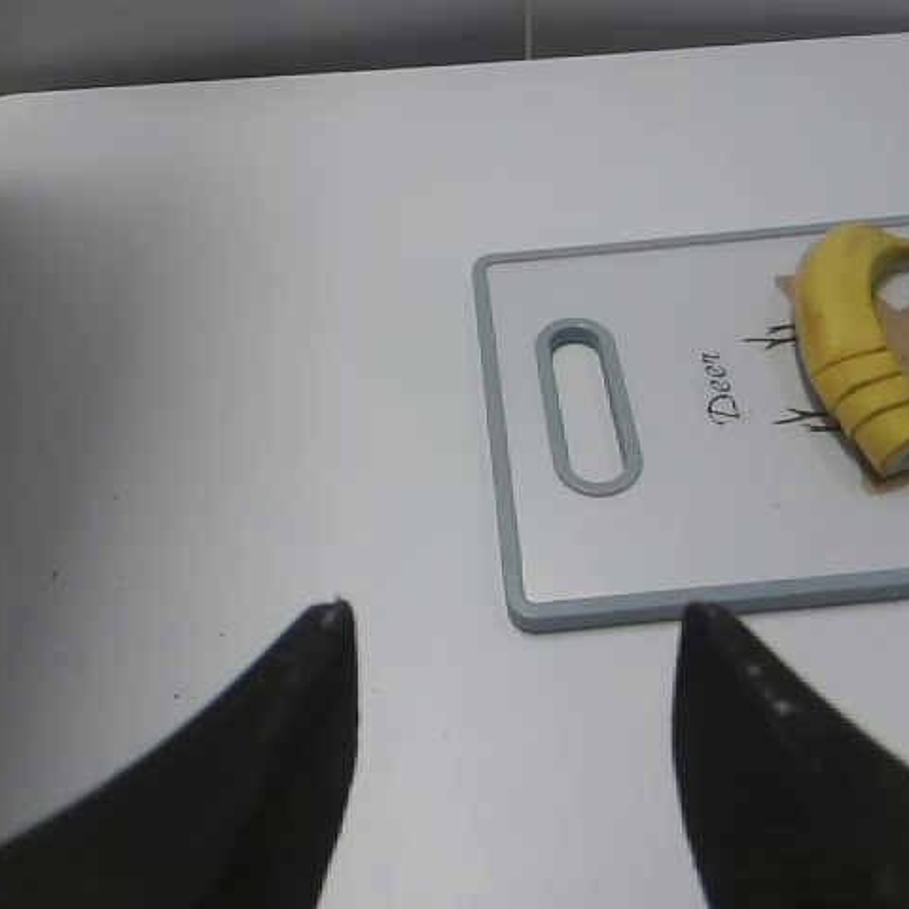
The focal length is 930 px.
<question>Along the approach axis only, how far from the fingertips to the board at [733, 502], in centimeters? Roughly is fine.</question>
<answer>27 centimetres</answer>
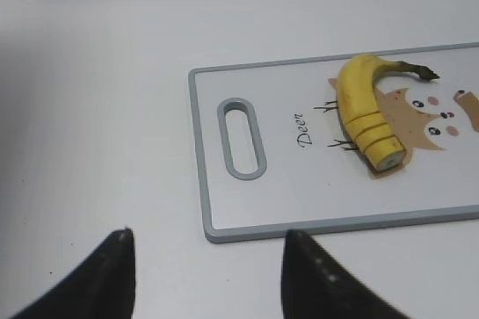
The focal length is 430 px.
<question>Along the approach axis only, how far from the fingertips to the board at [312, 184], in centimeters? Roughly is fine.</question>
<answer>27 centimetres</answer>
